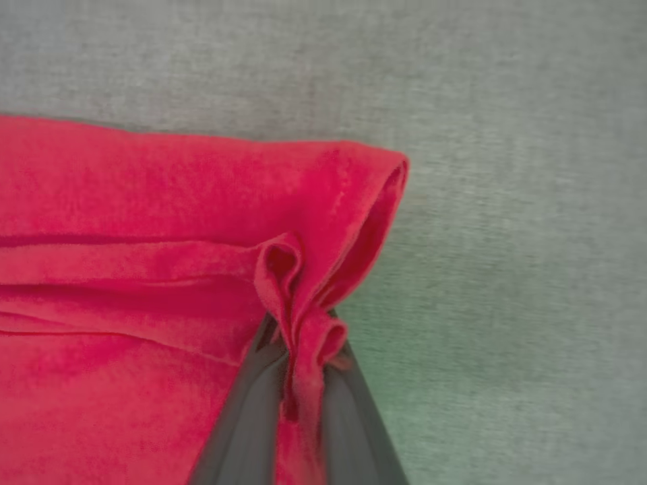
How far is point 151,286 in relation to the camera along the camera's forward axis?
0.352 ft

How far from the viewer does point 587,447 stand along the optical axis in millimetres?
121

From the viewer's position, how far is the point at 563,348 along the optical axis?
0.396 ft

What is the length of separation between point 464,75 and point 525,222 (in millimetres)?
55

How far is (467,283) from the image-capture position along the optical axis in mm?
118

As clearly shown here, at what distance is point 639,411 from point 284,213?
149mm

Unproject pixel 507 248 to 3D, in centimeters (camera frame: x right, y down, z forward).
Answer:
(6.4, 0.2, 12.0)

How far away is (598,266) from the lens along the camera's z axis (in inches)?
4.78

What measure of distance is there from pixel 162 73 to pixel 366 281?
10.1cm

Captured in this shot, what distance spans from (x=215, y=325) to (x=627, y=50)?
174 millimetres

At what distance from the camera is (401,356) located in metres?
0.117

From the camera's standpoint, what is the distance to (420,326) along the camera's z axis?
11.7cm

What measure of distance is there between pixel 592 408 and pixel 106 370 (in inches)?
6.97

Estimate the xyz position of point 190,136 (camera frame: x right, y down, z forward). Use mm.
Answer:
(-44, -35, 110)

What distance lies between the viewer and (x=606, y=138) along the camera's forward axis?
4.83 inches

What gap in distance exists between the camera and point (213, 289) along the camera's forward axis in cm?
10.8

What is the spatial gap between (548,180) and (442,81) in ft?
0.165

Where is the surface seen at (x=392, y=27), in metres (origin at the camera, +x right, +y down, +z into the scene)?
(0.023, -0.073, 0.119)
